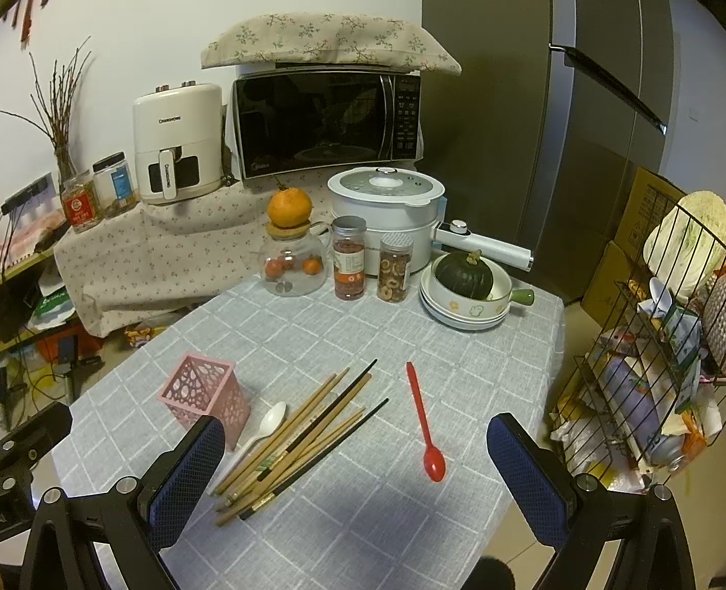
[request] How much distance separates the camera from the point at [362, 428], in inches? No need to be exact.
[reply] 15 in
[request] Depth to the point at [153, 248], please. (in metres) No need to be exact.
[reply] 0.67 m
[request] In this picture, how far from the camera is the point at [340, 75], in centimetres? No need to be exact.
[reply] 59 cm
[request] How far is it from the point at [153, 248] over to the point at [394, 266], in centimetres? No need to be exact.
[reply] 60 cm
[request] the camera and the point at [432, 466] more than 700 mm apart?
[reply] no
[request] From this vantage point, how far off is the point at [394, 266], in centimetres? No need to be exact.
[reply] 55 cm
